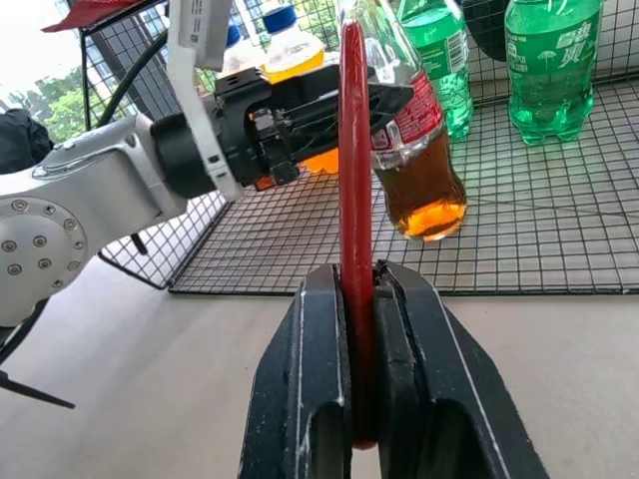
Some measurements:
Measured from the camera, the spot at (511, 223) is 271 millimetres away.
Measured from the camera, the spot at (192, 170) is 217 millimetres away.
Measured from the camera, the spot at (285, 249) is 338 millimetres away.
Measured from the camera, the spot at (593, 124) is 319 millimetres away.
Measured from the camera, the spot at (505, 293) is 228 millimetres away.
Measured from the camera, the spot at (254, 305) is 303 millimetres away.
